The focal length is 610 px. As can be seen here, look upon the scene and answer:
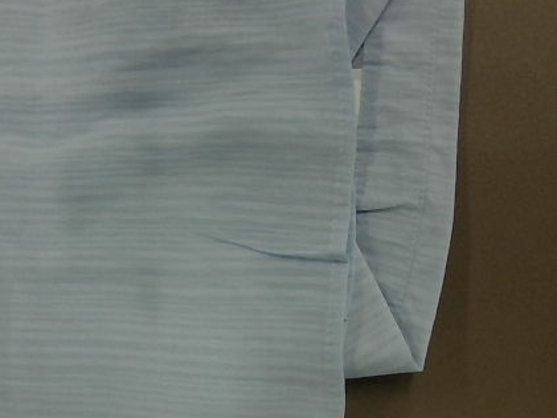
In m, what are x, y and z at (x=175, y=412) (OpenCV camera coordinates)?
(-0.046, 0.091, 0.270)

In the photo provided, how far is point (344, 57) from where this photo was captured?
0.26 metres

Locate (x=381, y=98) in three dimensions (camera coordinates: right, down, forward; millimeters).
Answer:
(43, -47, 260)

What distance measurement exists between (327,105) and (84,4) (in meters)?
0.12

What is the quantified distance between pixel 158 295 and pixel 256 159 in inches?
2.97

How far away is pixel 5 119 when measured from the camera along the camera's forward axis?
0.956 feet

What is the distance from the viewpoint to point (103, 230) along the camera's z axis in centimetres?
27.8

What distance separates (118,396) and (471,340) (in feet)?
0.52

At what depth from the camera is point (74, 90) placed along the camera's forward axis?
0.932 feet

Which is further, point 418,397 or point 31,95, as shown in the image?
point 31,95

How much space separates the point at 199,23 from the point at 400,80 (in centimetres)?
9.2

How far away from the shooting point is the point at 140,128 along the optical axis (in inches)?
10.89

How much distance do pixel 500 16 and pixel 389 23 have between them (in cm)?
4.5

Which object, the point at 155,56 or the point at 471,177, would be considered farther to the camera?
the point at 155,56

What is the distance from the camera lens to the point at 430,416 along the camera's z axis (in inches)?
10.02

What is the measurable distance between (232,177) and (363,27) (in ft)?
0.28

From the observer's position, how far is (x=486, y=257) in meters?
0.25

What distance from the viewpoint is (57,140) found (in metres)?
0.28

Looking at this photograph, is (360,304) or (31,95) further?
(31,95)

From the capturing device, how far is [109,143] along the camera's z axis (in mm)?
279

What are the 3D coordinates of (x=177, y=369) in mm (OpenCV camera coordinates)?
(-45, 72, 271)
